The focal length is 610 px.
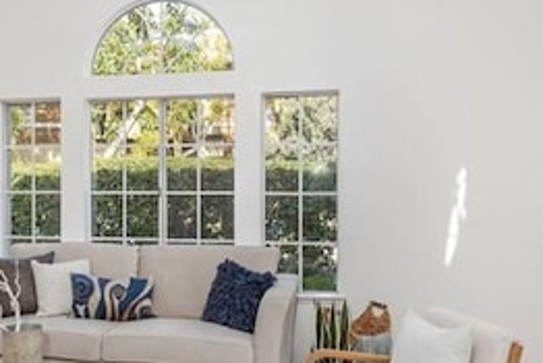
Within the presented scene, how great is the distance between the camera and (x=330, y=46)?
14.7ft

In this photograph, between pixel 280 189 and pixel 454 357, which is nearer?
pixel 454 357

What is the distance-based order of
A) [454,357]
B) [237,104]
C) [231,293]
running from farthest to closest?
[237,104] > [231,293] > [454,357]

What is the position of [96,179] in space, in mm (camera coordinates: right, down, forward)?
(-1435, -13, 4860)

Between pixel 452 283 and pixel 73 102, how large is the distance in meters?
3.14

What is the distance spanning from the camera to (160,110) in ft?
15.7

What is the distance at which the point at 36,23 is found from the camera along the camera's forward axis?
480 centimetres

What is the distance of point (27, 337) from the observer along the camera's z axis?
2.84 meters

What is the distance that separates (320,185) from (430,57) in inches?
46.4

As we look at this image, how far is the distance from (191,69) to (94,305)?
1.93 metres

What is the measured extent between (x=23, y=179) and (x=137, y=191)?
1.01m

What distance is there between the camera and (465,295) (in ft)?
14.2

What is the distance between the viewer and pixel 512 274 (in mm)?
4306

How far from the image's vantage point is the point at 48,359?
373cm

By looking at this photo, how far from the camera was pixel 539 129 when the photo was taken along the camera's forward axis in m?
4.31

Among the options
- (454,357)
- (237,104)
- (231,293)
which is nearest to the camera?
(454,357)

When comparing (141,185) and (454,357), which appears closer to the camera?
(454,357)

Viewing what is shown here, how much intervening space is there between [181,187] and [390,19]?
1.97 meters

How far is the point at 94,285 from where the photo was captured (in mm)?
4032

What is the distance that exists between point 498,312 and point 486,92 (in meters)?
1.50

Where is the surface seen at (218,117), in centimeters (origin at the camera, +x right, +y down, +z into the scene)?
(-42, -49, 471)

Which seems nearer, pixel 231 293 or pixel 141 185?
pixel 231 293

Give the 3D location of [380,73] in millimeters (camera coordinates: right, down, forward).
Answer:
(749, -756, 4439)
